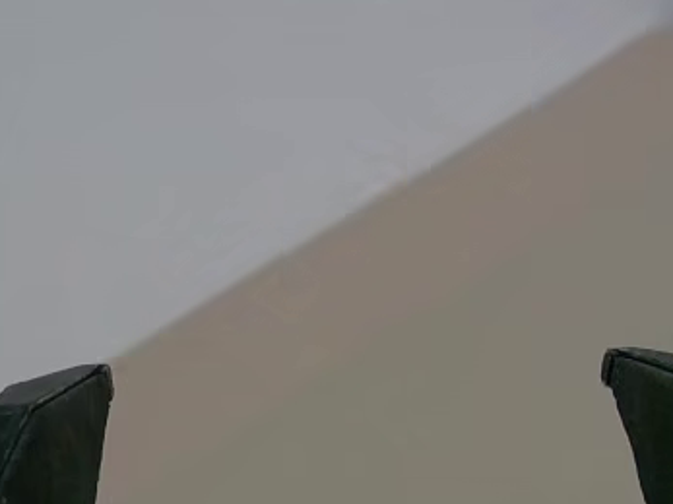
Give the depth of the spot at (204, 105) relative to the camera. In centimetres, please. Tell me briefly.
Answer: The spot at (204, 105) sits about 57.6 cm away.
Which lies at the greater depth: the spot at (49, 458) or the spot at (173, 109)? Tell me briefly.
Answer: The spot at (173, 109).
Out of the spot at (381, 189) and the spot at (130, 63), which one is the farther away? Tell me briefly.
Answer: The spot at (381, 189) is the more distant one.
Camera-to-spot at (289, 254) range, in centimetres? Tell me briefly.
Answer: About 63.9 cm from the camera.
